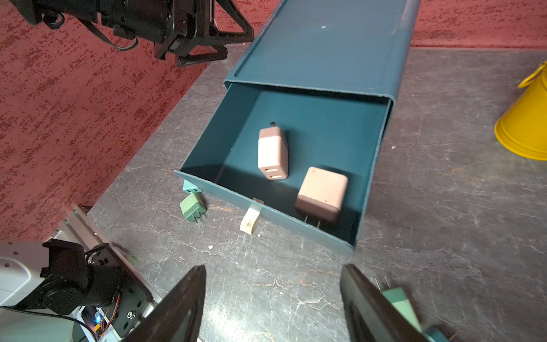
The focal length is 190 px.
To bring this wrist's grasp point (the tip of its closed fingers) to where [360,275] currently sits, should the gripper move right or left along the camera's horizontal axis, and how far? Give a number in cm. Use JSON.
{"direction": "right", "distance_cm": 3.8}

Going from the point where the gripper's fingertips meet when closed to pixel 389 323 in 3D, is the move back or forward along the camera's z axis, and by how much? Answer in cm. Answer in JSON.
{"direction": "back", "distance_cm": 3.5}

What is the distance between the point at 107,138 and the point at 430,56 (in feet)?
2.926

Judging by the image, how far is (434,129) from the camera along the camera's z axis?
36.2cm

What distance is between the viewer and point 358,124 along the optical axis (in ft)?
0.760

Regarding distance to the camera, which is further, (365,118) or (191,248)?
(191,248)

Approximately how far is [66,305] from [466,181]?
646 millimetres

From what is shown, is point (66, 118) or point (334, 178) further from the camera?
point (66, 118)

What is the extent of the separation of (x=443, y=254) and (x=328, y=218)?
230 mm

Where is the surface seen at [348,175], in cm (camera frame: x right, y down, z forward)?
(8.6, 0.7, 21.0)

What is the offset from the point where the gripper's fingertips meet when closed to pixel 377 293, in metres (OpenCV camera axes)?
(0.041, -0.006, -0.021)

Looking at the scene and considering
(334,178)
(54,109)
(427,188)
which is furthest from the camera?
(54,109)

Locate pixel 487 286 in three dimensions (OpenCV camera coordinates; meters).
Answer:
(0.280, 0.142, 0.246)

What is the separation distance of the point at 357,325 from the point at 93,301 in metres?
0.453

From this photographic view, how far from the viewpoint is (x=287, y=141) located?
10.00 inches

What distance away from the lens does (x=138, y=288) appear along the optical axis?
0.374 meters

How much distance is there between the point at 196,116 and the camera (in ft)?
1.972

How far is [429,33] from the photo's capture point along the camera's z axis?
0.463 m

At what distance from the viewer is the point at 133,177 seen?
550 mm

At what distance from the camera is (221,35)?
0.217 m

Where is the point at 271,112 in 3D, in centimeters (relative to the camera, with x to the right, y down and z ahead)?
(0.2, -7.7, 28.3)

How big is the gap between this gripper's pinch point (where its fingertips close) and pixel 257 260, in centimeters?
26.9

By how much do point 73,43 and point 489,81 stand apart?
930mm

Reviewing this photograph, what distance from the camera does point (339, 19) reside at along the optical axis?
231 mm

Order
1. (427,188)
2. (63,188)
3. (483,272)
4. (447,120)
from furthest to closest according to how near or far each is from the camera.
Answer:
1. (63,188)
2. (447,120)
3. (427,188)
4. (483,272)

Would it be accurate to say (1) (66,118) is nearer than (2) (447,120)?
No

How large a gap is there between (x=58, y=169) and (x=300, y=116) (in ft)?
2.149
